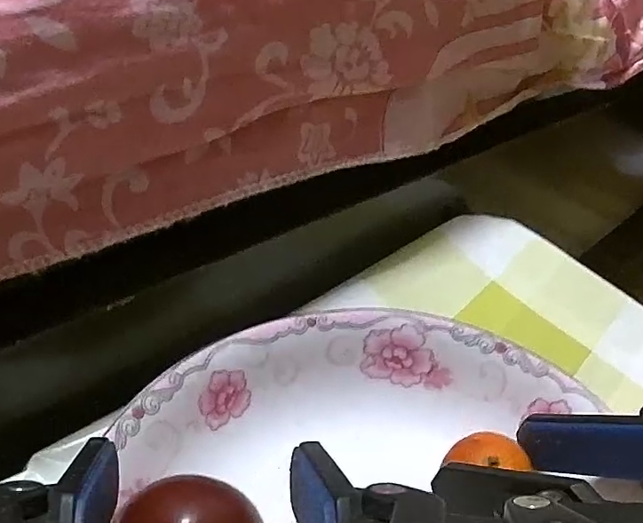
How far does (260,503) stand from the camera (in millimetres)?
199

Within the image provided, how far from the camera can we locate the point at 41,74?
0.555 feet

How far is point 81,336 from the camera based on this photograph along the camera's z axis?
0.20 metres

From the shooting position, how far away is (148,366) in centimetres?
23.0

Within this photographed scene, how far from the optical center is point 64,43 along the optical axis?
0.17 m

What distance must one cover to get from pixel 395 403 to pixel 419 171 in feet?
0.38

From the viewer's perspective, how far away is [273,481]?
8.11 inches

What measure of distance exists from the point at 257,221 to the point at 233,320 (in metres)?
0.04

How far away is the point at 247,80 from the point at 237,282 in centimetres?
7.4

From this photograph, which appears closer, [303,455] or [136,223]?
[303,455]

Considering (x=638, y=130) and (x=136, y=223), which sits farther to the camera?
(x=638, y=130)

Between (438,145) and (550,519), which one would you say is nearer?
(550,519)

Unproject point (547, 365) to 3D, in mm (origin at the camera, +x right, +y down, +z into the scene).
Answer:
(80, 35, 221)

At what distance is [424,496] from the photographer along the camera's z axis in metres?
0.10

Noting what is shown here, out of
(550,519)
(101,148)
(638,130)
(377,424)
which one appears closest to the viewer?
(550,519)

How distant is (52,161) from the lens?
18.4cm

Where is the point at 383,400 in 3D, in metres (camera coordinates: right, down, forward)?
(0.023, 0.049, 0.230)

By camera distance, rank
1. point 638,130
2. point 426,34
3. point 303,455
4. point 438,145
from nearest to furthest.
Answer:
point 303,455, point 426,34, point 438,145, point 638,130

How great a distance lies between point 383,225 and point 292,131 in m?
0.07

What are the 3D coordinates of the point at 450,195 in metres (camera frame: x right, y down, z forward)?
(0.065, -0.033, 0.327)

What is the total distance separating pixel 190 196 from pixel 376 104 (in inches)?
3.61

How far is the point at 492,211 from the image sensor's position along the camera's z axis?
0.37 metres
